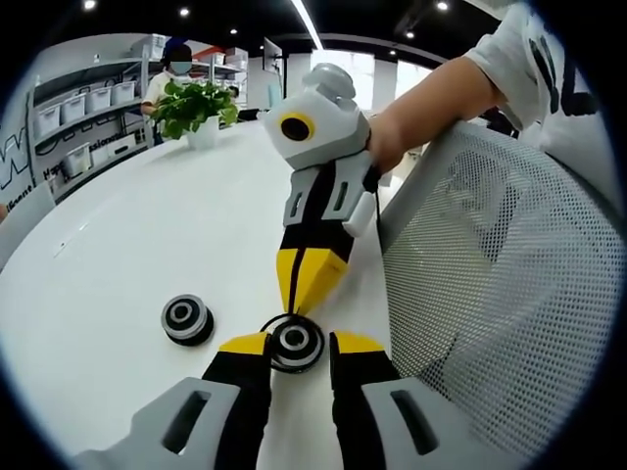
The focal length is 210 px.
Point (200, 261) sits 8in from the camera.
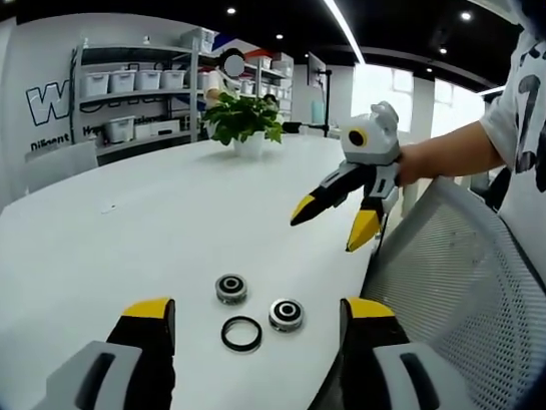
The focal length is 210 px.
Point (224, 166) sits 32in from the camera.
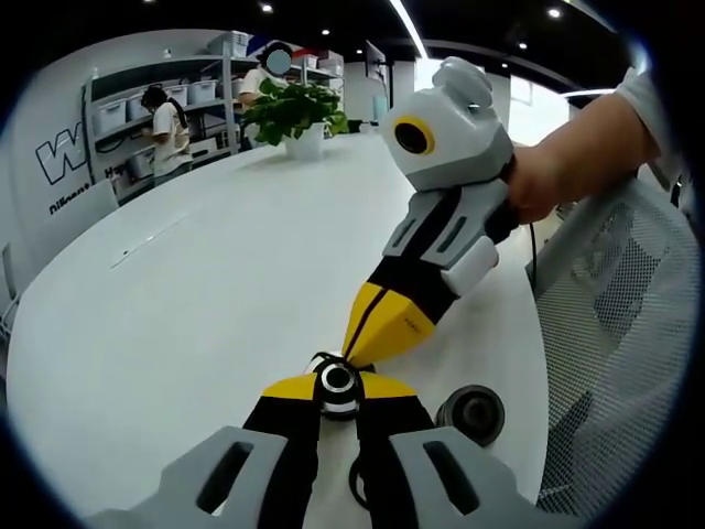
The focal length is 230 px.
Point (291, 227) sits 12in from the camera.
